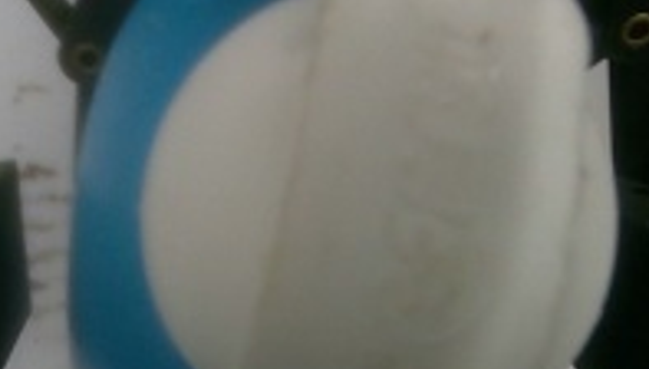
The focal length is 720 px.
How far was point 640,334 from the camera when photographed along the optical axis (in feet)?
0.29

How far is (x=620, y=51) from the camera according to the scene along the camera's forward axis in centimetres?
11.7

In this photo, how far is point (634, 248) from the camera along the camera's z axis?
0.09m

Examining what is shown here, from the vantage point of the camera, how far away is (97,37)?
0.11m

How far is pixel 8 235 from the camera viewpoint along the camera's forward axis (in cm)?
9.1

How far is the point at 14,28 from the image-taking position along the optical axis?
274 mm

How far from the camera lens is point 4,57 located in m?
0.27
